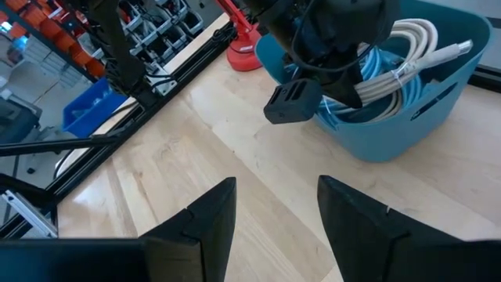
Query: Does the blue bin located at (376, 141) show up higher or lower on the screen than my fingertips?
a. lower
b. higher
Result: b.
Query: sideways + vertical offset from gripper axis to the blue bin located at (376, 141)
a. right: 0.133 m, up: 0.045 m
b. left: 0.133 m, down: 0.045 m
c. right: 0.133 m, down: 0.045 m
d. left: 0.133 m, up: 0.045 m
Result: c.
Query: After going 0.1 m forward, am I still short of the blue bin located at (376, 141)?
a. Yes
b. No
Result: a.
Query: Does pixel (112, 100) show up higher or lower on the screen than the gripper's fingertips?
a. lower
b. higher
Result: b.
